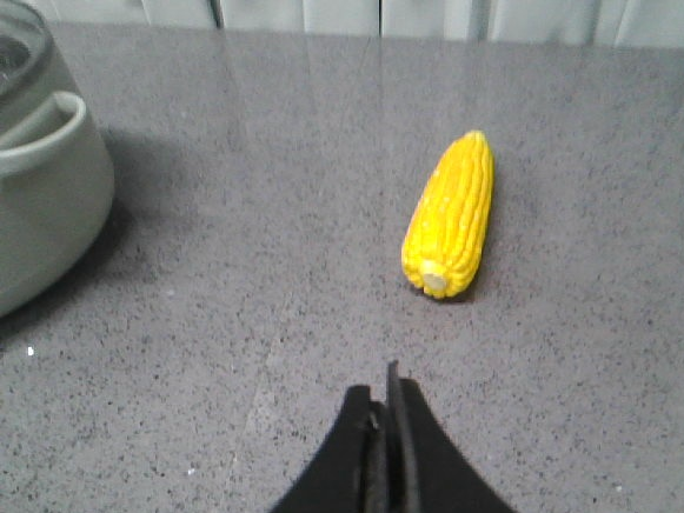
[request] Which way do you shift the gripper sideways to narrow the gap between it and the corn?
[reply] right
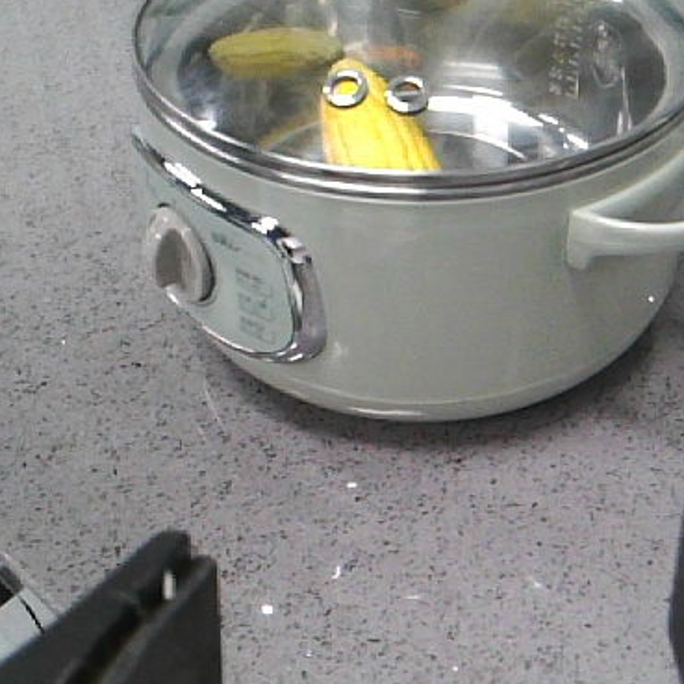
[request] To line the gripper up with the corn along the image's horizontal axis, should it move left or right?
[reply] left
